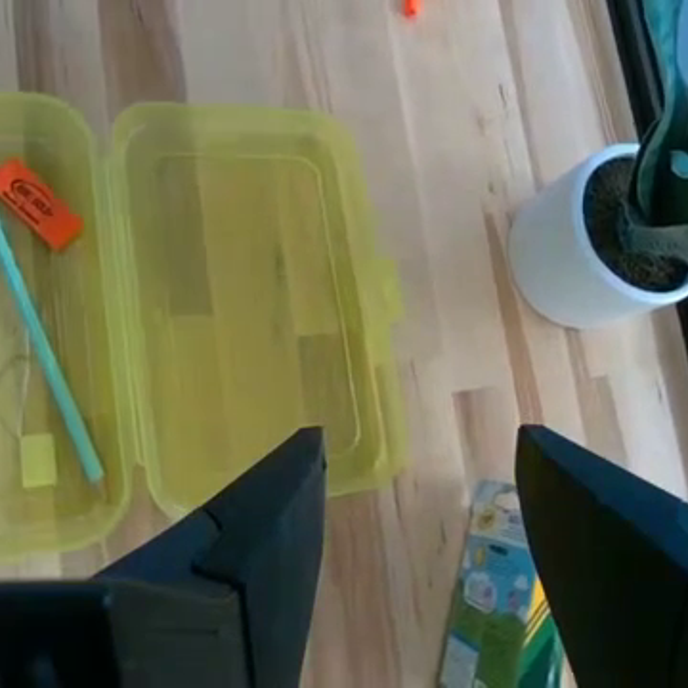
Q: Where does the green-yellow crayon box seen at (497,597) sit, left or right, with respect to the gripper?
A: right
Q: The teal pencil, left or right of the fingertips, and how much? I need it in meters.
A: left 0.174
Q: Which way to the orange eraser from the tool tip, left or right?
A: left
Q: how far forward along the gripper's pointing direction is the green-yellow crayon box relative to the finger tips
I need it in meters. Number only.
A: 0.155
Q: In the gripper frame, how far must I translate up or down so I'm aligned with the orange eraser? I need it in meters.
A: up 0.015
Q: To get the green-yellow crayon box straight ahead of the gripper, up or down in its camera view?
A: down
Q: how much further does the gripper need to advance to be level with the orange eraser
I need it in meters. Number only.
A: 0.230
